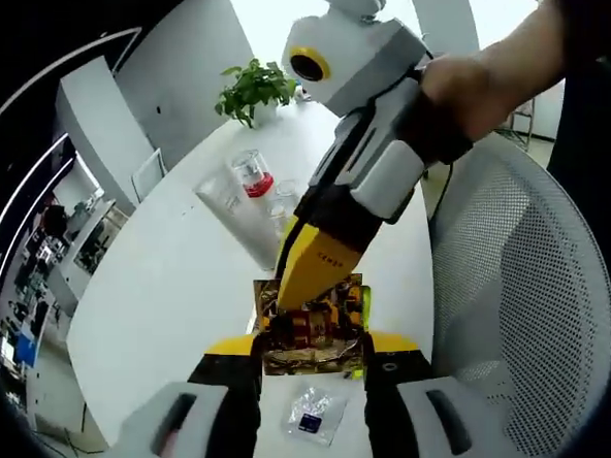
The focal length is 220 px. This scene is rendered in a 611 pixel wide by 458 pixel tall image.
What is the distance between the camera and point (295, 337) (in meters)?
0.115

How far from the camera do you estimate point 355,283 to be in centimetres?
12.1

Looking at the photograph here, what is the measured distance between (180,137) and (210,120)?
0.665 meters

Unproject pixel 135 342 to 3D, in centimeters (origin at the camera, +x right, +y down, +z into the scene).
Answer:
(-36.3, 23.9, 30.9)

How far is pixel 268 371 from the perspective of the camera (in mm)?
112

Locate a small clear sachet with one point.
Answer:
(316, 413)

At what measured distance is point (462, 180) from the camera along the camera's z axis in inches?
8.83

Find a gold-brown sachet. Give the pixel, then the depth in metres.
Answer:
[312,323], 0.117 metres

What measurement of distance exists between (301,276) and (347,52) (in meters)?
0.119

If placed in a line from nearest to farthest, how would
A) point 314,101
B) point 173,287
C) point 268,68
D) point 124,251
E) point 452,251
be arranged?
1. point 452,251
2. point 173,287
3. point 124,251
4. point 268,68
5. point 314,101

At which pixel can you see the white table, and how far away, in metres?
[168, 297], 0.370 metres

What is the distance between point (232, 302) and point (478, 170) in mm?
389

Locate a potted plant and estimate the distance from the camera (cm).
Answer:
(253, 87), 78.0 cm

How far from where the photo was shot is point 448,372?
0.161 metres

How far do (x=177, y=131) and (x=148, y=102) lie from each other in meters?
0.757

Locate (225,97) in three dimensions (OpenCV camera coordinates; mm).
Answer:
(-367, -606, 822)

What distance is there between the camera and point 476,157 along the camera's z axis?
19.4cm

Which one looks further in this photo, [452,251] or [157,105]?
[157,105]

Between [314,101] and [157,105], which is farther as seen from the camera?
[157,105]

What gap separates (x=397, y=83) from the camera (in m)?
0.093

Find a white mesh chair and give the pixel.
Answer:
(529, 297)

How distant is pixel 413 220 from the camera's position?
0.313m
